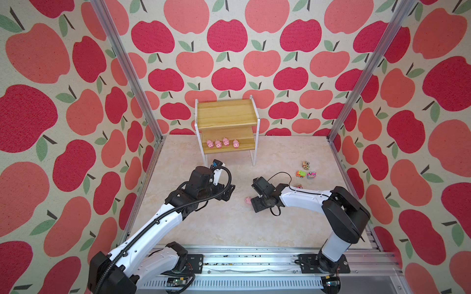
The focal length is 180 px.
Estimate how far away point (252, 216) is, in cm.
88.9
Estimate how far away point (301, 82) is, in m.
0.993
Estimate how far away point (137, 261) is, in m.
0.426
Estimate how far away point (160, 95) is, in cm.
103.5
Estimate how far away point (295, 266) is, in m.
0.758
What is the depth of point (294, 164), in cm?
108.7
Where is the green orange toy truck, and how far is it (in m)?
(301, 174), 1.014 m
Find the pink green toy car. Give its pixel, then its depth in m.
(310, 176), 1.008 m
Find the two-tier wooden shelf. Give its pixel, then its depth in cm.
(230, 125), 81.7 cm
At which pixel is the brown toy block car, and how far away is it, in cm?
(306, 165), 105.6 cm
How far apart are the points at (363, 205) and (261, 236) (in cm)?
59.2
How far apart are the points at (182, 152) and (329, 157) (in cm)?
93.0
